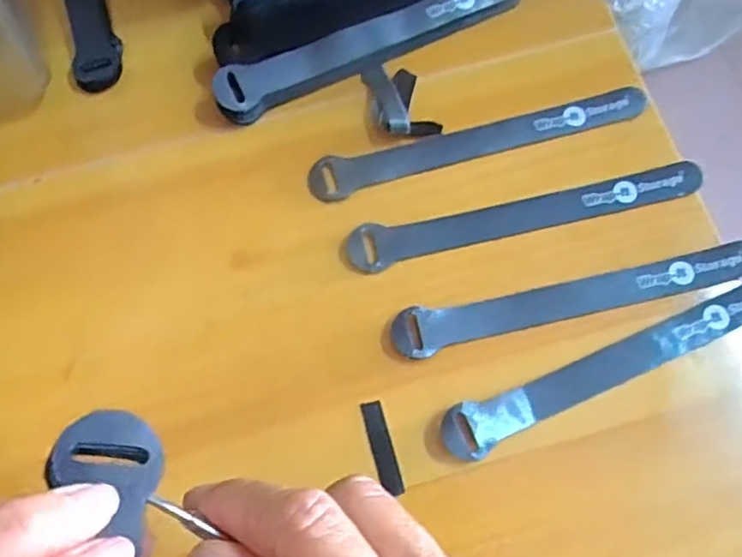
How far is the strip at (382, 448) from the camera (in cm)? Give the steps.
Edges: (368, 402), (396, 496)
Real size ≈ 4.9 cm
Size in the image = √((396 − 368)² + (496 − 402)²) = 98 px
Focal length ≈ 660 px
Depth = focal length × real size / size in the image = 660 × 4.9 / 98 = 33.0 cm
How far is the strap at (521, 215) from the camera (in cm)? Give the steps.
Edges: (344, 254), (701, 181)
Real size ≈ 20.2 cm
Size in the image = √((701 − 344)² + (254 − 181)²) = 364 px
Depth = focal length × real size / size in the image = 660 × 20.2 / 364 = 36.6 cm
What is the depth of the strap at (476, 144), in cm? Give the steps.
Edges: (308, 184), (646, 105)
Real size ≈ 20.1 cm
Size in the image = √((646 − 308)² + (184 − 105)²) = 347 px
Depth = focal length × real size / size in the image = 660 × 20.1 / 347 = 38.2 cm
